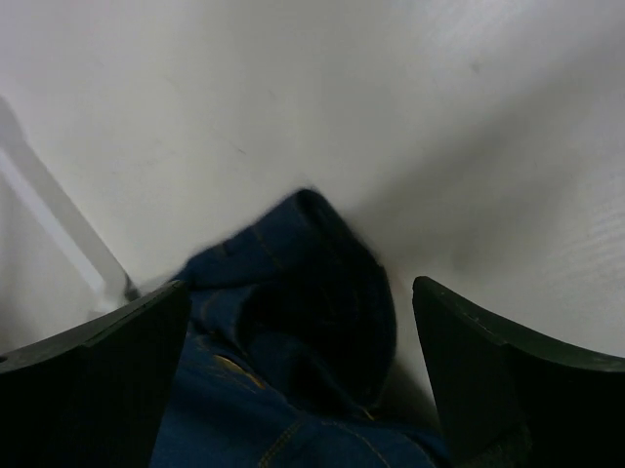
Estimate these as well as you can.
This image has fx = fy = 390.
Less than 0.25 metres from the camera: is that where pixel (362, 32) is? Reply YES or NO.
YES
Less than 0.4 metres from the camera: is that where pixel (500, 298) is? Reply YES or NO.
YES
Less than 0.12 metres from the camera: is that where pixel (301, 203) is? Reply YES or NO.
NO
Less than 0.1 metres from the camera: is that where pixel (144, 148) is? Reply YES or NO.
NO
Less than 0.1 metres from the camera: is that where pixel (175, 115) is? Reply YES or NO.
NO
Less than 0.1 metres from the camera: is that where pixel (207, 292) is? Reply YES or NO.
NO
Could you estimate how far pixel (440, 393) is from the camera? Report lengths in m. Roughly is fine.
0.12 metres
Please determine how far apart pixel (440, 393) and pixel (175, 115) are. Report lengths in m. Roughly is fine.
0.20 metres
